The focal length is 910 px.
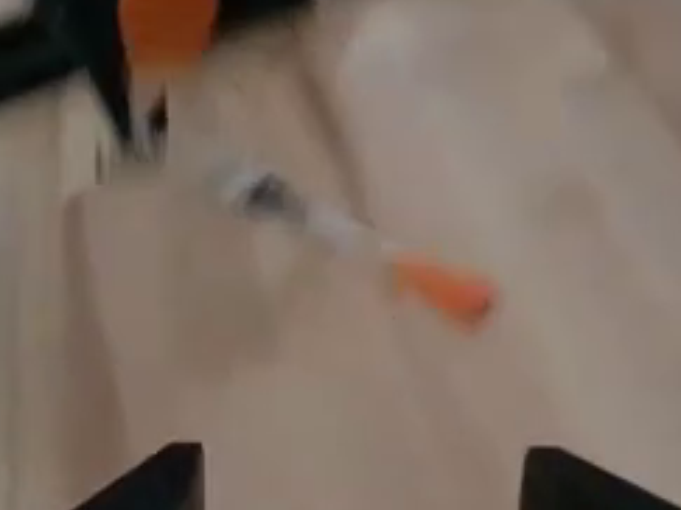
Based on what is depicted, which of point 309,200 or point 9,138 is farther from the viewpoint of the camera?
point 9,138

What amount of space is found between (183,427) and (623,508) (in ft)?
0.906

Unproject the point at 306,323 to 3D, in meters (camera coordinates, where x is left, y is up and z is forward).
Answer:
(0.014, -0.028, 0.366)

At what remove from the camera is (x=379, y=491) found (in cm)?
30.4

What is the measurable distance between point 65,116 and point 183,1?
0.309 m

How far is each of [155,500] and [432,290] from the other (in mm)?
281

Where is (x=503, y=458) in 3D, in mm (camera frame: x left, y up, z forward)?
(-54, -68, 302)

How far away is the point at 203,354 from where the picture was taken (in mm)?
368

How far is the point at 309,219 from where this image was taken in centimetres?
41.0

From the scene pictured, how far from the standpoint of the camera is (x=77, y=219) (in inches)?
17.80

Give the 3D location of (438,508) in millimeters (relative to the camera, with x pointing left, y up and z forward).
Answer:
(-32, -84, 294)

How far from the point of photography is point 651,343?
0.321 meters

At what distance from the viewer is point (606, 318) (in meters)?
0.333

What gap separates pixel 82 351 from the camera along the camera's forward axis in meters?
0.386

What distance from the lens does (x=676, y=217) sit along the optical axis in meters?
0.359

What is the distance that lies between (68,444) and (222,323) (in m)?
0.079

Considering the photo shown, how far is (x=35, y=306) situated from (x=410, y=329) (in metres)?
0.179

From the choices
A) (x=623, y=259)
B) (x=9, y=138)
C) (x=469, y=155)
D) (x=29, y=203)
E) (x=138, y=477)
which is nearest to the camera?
(x=138, y=477)

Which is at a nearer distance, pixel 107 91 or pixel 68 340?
pixel 107 91

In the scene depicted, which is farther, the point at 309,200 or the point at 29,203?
the point at 29,203

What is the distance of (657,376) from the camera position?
12.24 inches

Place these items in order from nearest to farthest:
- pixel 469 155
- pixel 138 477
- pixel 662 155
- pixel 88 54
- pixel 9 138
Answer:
1. pixel 138 477
2. pixel 88 54
3. pixel 662 155
4. pixel 469 155
5. pixel 9 138

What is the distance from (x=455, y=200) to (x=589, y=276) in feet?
0.237
